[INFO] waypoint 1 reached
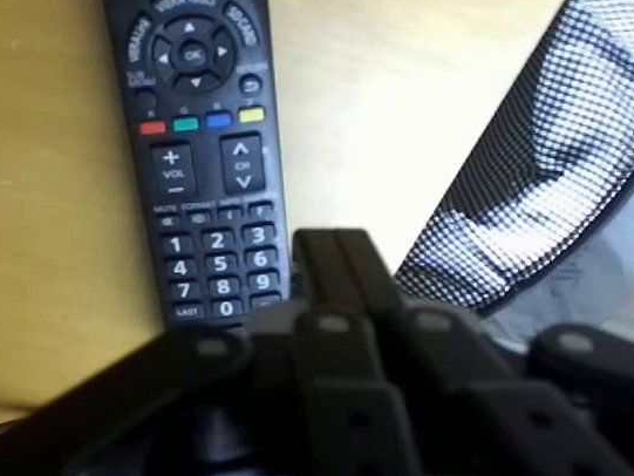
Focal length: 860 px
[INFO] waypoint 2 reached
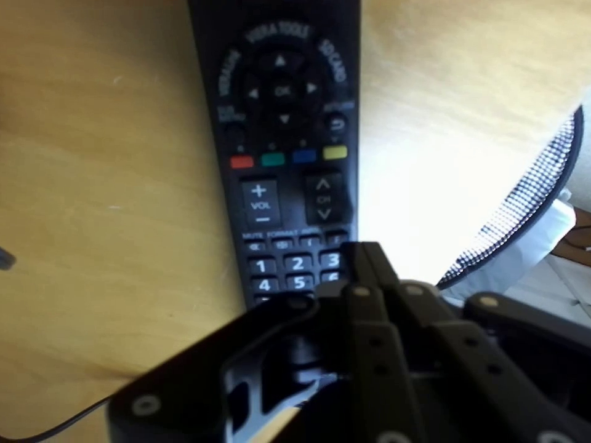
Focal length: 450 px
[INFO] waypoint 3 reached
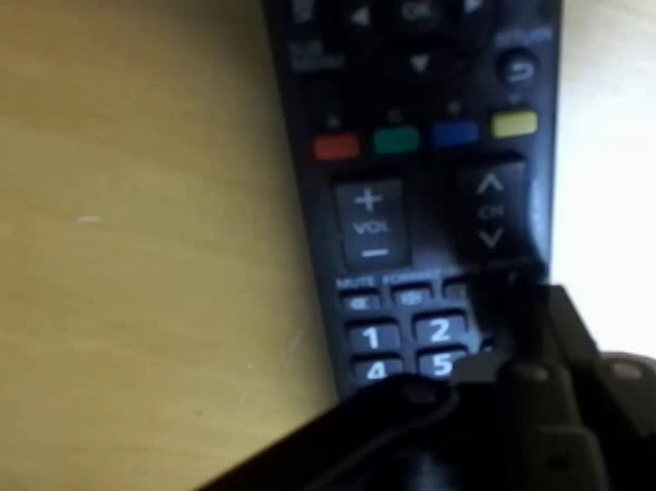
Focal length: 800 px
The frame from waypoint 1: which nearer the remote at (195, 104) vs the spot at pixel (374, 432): spot at pixel (374, 432)
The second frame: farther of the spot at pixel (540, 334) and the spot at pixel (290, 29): spot at pixel (290, 29)
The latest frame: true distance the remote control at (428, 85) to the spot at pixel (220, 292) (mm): 78
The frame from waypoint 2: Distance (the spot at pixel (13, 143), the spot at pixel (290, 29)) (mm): 114
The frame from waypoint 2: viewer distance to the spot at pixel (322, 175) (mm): 159
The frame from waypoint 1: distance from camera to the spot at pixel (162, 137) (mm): 277
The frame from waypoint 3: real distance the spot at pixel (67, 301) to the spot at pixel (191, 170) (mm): 50
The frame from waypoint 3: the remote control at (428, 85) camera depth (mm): 140
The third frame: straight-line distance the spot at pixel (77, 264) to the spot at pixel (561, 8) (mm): 120
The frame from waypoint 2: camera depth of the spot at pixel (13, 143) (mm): 167
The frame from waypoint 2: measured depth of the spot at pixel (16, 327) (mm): 223
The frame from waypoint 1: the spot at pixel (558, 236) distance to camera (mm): 772
